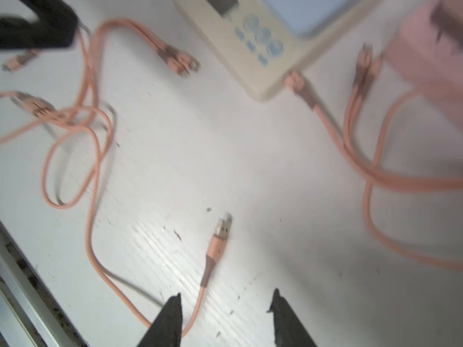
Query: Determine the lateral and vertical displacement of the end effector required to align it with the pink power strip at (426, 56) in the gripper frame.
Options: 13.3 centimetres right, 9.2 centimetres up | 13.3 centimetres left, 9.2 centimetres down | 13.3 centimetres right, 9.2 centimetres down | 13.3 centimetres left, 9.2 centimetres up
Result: 13.3 centimetres right, 9.2 centimetres up
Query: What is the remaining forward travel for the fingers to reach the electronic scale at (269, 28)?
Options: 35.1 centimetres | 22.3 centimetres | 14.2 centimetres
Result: 14.2 centimetres
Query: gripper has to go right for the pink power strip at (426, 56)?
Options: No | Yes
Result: Yes
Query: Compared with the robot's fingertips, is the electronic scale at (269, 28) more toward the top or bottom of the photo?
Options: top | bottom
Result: top
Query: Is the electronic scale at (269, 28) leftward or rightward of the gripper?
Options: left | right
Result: right
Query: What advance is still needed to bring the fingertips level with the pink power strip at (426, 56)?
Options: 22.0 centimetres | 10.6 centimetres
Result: 10.6 centimetres
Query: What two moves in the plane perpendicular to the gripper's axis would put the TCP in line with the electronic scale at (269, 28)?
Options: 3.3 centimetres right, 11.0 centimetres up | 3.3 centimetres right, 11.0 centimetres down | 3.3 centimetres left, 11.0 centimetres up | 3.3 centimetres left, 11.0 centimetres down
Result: 3.3 centimetres right, 11.0 centimetres up
